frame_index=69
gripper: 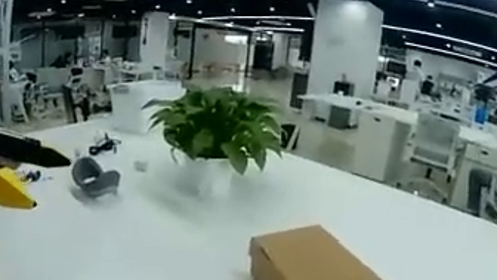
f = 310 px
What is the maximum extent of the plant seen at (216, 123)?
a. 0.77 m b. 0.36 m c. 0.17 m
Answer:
b. 0.36 m
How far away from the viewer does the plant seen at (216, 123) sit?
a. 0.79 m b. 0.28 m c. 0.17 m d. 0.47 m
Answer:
a. 0.79 m
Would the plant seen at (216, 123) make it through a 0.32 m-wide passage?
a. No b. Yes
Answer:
b. Yes
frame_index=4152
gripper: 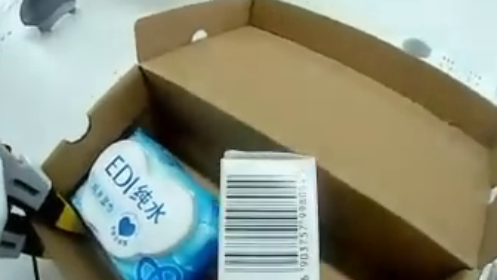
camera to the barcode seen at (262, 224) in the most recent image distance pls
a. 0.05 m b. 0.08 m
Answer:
b. 0.08 m
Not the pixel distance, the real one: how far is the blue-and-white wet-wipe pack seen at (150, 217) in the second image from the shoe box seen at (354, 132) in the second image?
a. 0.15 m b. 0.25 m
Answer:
a. 0.15 m
